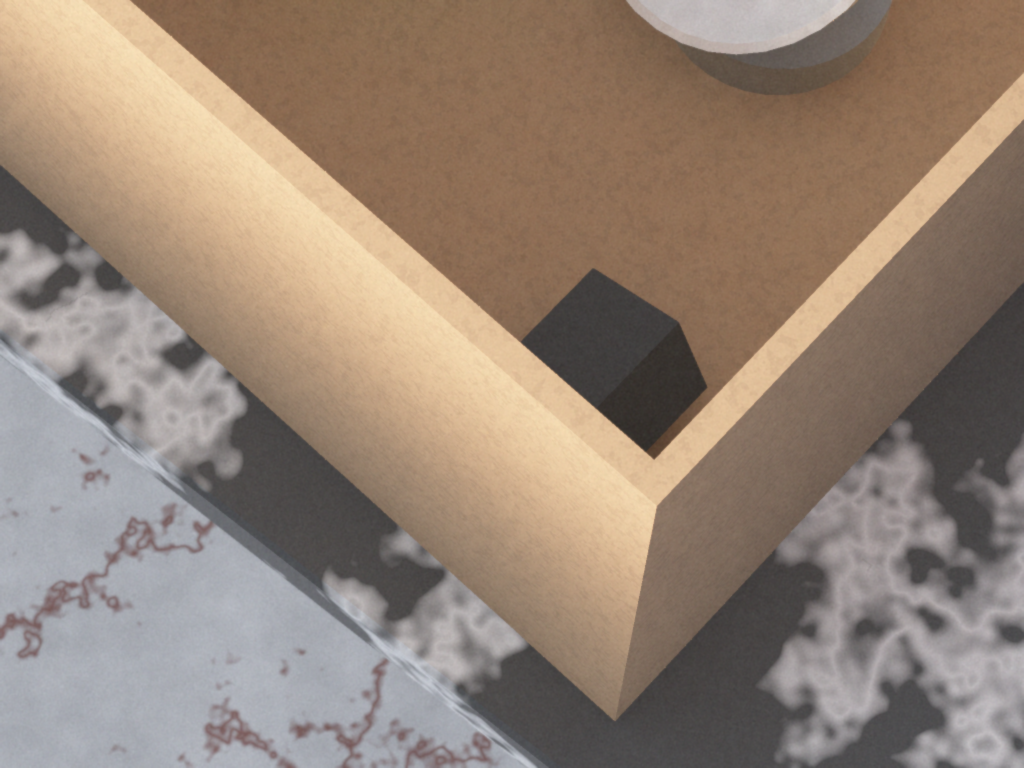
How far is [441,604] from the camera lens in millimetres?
820

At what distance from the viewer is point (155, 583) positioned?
5.015 ft

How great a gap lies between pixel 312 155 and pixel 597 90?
0.290ft

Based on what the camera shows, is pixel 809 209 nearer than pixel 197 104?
No

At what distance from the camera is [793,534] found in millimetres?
828

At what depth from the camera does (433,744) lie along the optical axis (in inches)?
59.13

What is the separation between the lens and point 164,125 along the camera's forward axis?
66.9 centimetres

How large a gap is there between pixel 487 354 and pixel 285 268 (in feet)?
0.308

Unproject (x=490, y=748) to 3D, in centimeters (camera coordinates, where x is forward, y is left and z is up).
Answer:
(150.2, 1.1, -19.1)

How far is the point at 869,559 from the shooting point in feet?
2.708

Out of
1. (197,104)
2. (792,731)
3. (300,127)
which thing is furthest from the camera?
(300,127)

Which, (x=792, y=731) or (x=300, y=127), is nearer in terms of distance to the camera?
(x=792, y=731)

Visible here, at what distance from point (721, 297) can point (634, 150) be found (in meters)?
0.053

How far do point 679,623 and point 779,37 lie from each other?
17.2cm

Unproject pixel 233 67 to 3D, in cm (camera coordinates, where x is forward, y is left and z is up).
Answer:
(86.9, 8.4, 9.6)

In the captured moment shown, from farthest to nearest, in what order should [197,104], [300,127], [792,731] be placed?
[300,127] > [792,731] > [197,104]

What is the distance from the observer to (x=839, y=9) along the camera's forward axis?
0.807 metres

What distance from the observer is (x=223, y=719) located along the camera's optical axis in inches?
59.27

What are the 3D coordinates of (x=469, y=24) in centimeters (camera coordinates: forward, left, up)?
(87.4, 1.3, 11.0)

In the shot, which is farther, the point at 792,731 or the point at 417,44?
the point at 417,44

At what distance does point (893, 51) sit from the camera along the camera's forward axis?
0.872 meters

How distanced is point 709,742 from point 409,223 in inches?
7.00

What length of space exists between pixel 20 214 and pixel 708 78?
0.211m
